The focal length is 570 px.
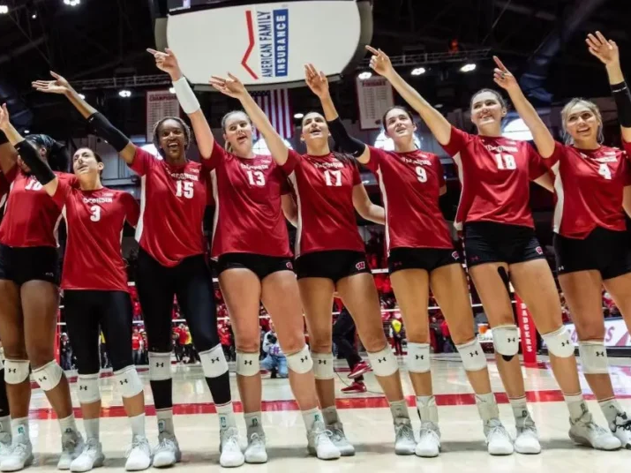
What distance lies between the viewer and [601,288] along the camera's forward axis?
10.8 feet

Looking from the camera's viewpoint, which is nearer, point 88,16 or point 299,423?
point 299,423

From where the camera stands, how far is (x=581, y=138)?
11.5 feet

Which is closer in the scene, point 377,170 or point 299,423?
point 377,170

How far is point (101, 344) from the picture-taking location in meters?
12.3

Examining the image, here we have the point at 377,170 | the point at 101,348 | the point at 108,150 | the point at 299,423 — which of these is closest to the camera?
the point at 377,170

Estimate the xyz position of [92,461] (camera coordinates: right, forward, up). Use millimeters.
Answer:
(-1155, 2880, -1163)

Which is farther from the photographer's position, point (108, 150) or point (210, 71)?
point (108, 150)

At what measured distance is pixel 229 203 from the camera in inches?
127

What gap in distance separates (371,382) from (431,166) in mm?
4776

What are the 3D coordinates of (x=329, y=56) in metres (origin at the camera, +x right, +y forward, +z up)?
(0.15, 6.35, 2.00)

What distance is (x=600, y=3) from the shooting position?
1280 cm

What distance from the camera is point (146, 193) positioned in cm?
319

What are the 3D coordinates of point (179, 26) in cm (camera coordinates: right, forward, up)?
(-136, 563, 211)

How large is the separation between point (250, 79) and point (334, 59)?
98 centimetres

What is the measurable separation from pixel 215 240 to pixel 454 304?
1.37 metres

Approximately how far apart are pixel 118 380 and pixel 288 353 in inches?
36.7

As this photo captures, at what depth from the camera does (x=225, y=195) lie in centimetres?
325

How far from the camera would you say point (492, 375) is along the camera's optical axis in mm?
7451

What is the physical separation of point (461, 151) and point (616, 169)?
0.90m

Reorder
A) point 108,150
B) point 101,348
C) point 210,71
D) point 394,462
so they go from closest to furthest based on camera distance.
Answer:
point 394,462, point 210,71, point 101,348, point 108,150

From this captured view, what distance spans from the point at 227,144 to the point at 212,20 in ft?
9.24

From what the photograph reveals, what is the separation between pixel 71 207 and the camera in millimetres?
3126
